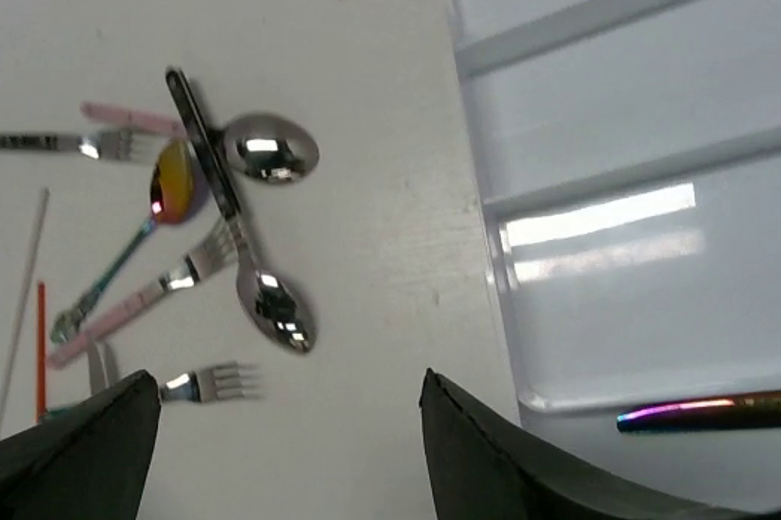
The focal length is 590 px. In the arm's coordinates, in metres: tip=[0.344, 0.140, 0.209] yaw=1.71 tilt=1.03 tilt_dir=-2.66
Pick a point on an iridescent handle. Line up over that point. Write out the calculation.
Iridescent handle: pixel (708, 408)
Going straight down, the gripper lands at: (473, 367)
Error right in the picture ~ 0.107 m
Error up in the picture ~ -0.017 m
Picture right, in the arm's axes = (cos(yaw), sin(yaw)) = (cos(1.71), sin(1.71)) = (-0.139, 0.990)
Picture up, in the arm's axes = (-sin(yaw), cos(yaw)) = (-0.990, -0.139)
Move = error right * picture right + error up * picture up = 0.107 * (-0.139, 0.990) + (-0.017) * (-0.990, -0.139) = (0.002, 0.108) m
Goal = tip + move = (0.344, 0.140) + (0.002, 0.108) = (0.346, 0.248) m
Distance to move = sqrt(0.002**2 + 0.108**2) = 0.108 m
Already lined up (within 0.02 m)? 0.108 >= 0.02, so no
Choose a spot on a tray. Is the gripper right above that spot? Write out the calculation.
Tray: pixel (626, 103)
Going straight down, the gripper lands at: (473, 367)
Error right in the picture ~ 0.078 m
Error up in the picture ~ 0.128 m
Picture right, in the arm's axes = (cos(yaw), sin(yaw)) = (cos(1.71), sin(1.71)) = (-0.139, 0.990)
Picture up, in the arm's axes = (-sin(yaw), cos(yaw)) = (-0.990, -0.139)
Move = error right * picture right + error up * picture up = 0.078 * (-0.139, 0.990) + 0.128 * (-0.990, -0.139) = (-0.138, 0.059) m
Goal = tip + move = (0.344, 0.140) + (-0.138, 0.059) = (0.206, 0.199) m
Distance to move = sqrt((-0.138)**2 + 0.059**2) = 0.150 m
Lined up (within 0.02 m)? 0.150 >= 0.02, so no
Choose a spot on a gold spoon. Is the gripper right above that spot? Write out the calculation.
Gold spoon: pixel (176, 178)
Going straight down, the gripper lands at: (473, 367)
Error right in the picture ~ -0.186 m
Error up in the picture ~ 0.122 m
Picture right, in the arm's axes = (cos(yaw), sin(yaw)) = (cos(1.71), sin(1.71)) = (-0.139, 0.990)
Picture up, in the arm's axes = (-sin(yaw), cos(yaw)) = (-0.990, -0.139)
Move = error right * picture right + error up * picture up = -0.186 * (-0.139, 0.990) + 0.122 * (-0.990, -0.139) = (-0.095, -0.201) m
Goal = tip + move = (0.344, 0.140) + (-0.095, -0.201) = (0.249, -0.061) m
Distance to move = sqrt((-0.095)**2 + (-0.201)**2) = 0.222 m
Lined up (within 0.02 m)? 0.222 >= 0.02, so no
